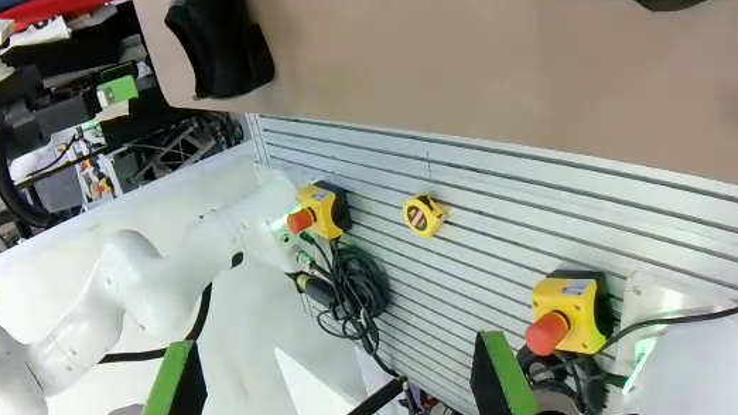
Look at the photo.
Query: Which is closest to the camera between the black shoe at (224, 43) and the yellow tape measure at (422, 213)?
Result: black shoe
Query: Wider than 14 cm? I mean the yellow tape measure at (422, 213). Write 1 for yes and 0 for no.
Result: 0
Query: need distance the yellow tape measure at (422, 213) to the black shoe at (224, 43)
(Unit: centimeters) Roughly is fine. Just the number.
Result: 35
